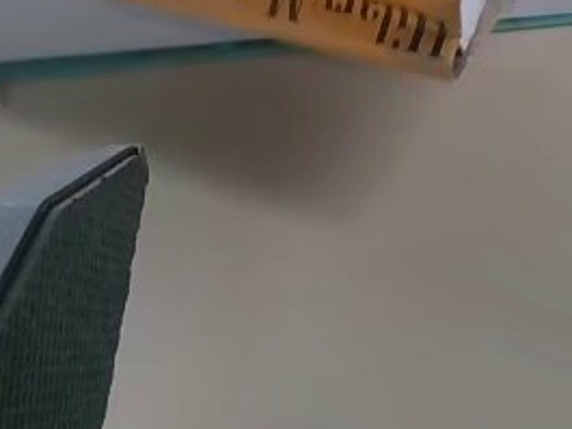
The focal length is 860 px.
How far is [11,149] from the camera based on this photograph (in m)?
0.215

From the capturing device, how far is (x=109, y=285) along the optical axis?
9.2 cm

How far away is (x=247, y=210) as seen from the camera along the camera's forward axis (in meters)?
0.196

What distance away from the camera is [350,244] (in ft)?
0.617

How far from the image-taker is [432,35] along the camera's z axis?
0.156m

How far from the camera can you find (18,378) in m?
0.069

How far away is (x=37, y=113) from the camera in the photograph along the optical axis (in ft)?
0.733

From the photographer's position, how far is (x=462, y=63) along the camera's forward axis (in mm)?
162
